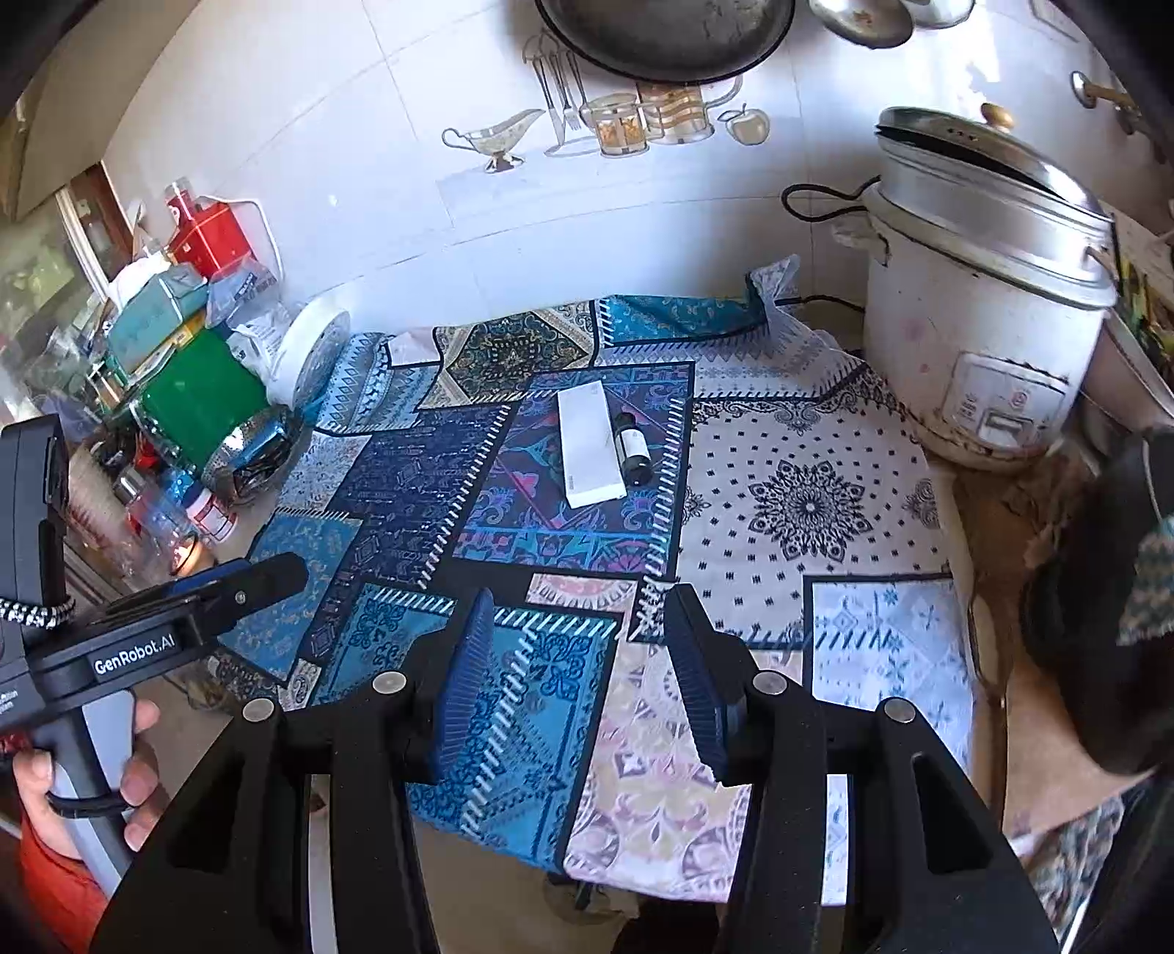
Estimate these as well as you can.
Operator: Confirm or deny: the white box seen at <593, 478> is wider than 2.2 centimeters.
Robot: Yes
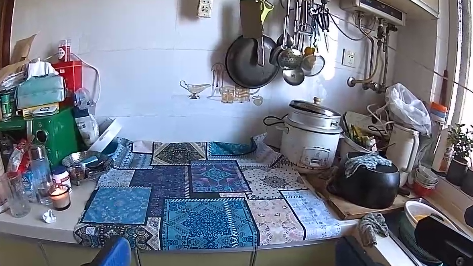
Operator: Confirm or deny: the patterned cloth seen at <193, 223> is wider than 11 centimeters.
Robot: Yes
